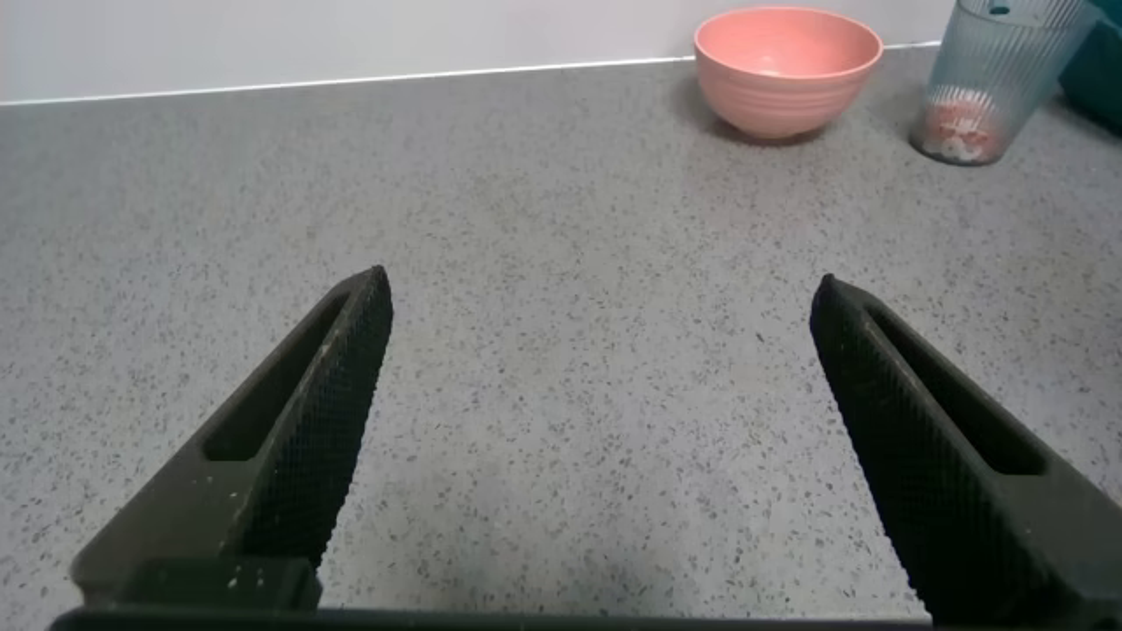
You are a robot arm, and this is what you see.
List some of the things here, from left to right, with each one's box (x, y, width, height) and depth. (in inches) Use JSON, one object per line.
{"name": "pink bowl", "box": [694, 7, 190, 131], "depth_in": 20.1}
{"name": "clear ribbed cup", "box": [910, 0, 187, 165], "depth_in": 15.5}

